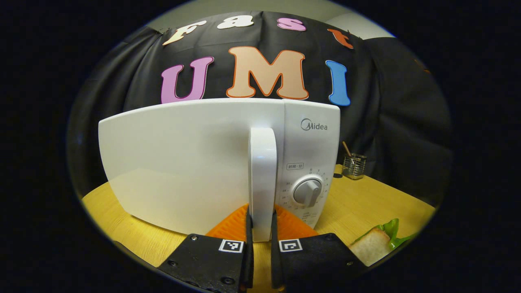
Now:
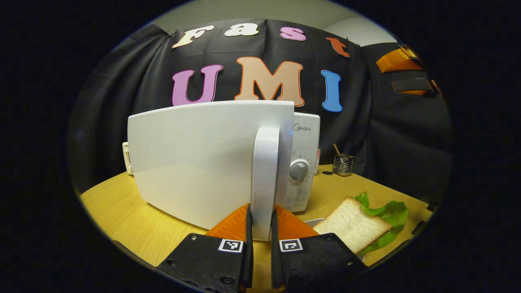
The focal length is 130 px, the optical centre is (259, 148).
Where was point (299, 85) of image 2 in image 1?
[302, 75]
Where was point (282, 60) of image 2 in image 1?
[281, 49]
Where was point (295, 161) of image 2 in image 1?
[304, 178]
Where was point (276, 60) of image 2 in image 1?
[274, 49]
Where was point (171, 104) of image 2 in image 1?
[160, 103]
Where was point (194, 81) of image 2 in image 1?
[183, 76]
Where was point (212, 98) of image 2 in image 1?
[202, 94]
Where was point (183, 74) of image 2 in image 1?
[172, 70]
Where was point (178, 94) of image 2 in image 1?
[167, 91]
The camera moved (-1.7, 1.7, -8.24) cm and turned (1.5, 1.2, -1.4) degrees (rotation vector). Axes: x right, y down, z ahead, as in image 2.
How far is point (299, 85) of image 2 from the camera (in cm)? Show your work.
Same point in image 1: (302, 75)
Lens distortion: too large to triangulate
Depth ≈ 54.4 cm
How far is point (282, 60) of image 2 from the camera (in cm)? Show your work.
Same point in image 1: (281, 49)
Lens distortion: too large to triangulate
Depth ≈ 51.1 cm
